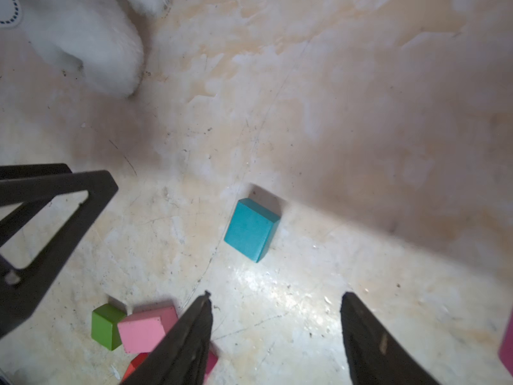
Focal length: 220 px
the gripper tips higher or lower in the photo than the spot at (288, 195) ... lower
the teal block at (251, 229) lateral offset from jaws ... left: 0.6 inches
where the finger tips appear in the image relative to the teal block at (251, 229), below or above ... below
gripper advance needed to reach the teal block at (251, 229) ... 2.3 inches
